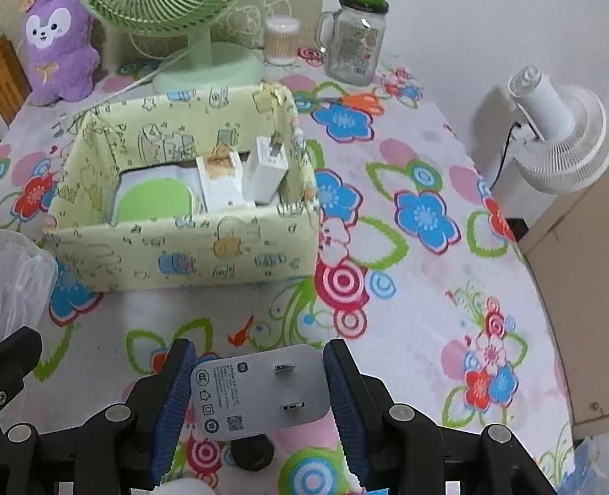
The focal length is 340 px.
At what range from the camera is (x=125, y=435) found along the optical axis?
0.061 meters

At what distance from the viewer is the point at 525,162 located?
624 mm

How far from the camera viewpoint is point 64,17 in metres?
0.317

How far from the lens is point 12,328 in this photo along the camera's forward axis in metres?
0.095

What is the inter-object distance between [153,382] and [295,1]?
0.598 metres

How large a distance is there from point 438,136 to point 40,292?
48.0 cm

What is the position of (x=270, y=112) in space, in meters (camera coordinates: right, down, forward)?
(-0.030, -0.130, 0.307)

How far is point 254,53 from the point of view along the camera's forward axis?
0.472m

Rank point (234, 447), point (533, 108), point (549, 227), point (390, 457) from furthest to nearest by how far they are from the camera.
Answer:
point (549, 227), point (533, 108), point (234, 447), point (390, 457)

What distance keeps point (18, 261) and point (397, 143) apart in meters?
0.417

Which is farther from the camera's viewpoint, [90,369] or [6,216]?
[6,216]

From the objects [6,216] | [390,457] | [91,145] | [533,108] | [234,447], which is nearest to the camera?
[390,457]

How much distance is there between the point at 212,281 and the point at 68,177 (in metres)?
0.147

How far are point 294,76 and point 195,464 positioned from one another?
0.510 metres

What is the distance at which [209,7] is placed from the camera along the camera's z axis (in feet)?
0.968

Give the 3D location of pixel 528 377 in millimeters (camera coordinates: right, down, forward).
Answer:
(230, 124, 268)

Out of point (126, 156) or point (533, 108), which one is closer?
point (126, 156)

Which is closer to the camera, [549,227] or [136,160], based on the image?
[136,160]

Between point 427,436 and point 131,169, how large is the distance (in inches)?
14.44

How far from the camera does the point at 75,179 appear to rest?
223 millimetres

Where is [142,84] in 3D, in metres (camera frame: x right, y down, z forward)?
(-0.243, -0.260, 0.442)

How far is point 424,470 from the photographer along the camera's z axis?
5.5 cm

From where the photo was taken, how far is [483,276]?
1.057 feet
